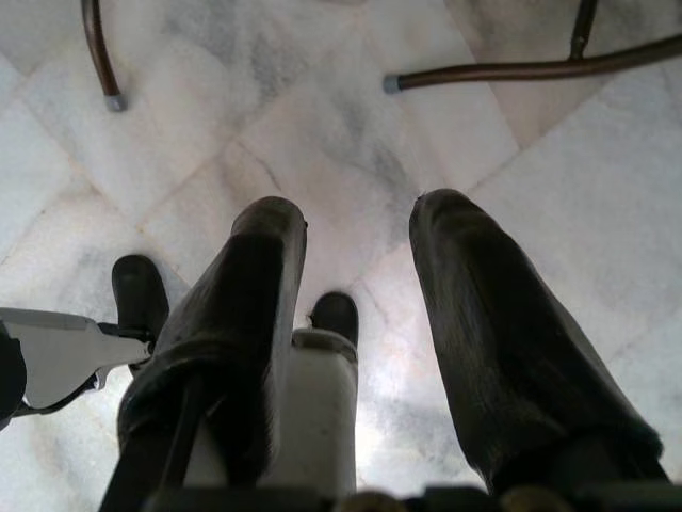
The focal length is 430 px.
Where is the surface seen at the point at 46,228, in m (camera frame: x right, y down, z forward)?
(-0.443, -0.031, 0.648)

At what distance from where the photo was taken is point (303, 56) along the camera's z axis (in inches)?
24.86

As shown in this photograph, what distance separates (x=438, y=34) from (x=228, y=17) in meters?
0.31

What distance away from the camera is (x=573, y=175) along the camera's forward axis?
62.3 cm

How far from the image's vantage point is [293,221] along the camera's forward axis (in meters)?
0.09

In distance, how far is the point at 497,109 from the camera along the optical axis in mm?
622

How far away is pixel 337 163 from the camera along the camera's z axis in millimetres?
634

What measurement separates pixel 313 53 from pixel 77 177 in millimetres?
404

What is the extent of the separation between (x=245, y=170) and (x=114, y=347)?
0.30m

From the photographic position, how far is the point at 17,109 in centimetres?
64.4

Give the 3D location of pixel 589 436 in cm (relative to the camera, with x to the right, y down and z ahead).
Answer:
(3.9, 2.9, 6.3)

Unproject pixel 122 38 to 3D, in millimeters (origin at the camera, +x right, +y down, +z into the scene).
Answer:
(-322, -316, 637)

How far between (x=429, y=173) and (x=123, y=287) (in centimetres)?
47.7

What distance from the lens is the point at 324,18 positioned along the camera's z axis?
62.9 centimetres

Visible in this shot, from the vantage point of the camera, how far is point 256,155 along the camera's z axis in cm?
63.8

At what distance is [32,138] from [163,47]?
243 millimetres

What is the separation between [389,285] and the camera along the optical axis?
2.073 feet

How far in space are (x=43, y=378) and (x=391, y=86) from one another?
1.795 feet
